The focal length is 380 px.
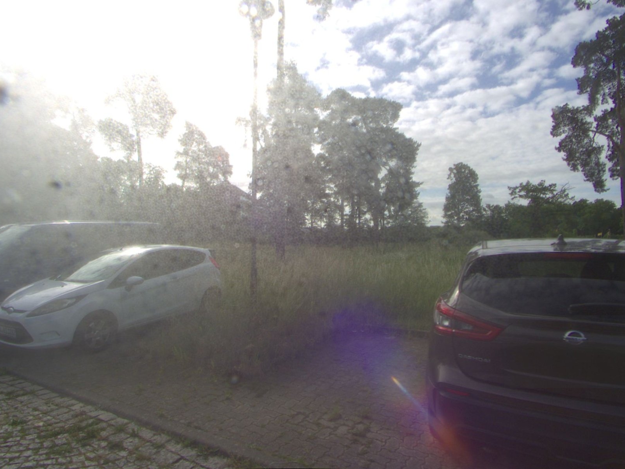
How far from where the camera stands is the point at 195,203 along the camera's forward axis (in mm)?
68143

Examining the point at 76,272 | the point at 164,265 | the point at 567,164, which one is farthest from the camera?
the point at 567,164

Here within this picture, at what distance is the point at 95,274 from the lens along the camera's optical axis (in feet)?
19.8

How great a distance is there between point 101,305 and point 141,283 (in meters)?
0.68

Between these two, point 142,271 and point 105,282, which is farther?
point 142,271

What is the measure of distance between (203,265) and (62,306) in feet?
8.94

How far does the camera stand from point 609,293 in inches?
134

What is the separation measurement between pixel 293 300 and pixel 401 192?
4313cm

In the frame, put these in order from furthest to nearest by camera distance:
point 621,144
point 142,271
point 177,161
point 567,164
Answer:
point 177,161 → point 567,164 → point 621,144 → point 142,271

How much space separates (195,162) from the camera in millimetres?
66404

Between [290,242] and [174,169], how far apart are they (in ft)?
106

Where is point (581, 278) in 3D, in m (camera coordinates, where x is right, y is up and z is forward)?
(1.76, -0.28, 2.61)

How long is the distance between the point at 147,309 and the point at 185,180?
63.5 meters

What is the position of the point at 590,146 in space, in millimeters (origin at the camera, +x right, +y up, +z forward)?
(27674, 8450, 40140)

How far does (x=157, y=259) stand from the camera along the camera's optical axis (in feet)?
22.7

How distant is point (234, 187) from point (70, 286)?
59.2 metres

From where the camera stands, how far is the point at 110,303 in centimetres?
556

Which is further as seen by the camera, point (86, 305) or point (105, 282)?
point (105, 282)

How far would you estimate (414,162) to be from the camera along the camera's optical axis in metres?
47.5

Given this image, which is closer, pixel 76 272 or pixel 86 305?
pixel 86 305

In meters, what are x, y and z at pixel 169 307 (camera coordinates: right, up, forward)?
(-2.51, -1.23, 6.56)

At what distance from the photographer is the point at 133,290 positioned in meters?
5.94

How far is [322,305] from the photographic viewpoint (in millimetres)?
6814
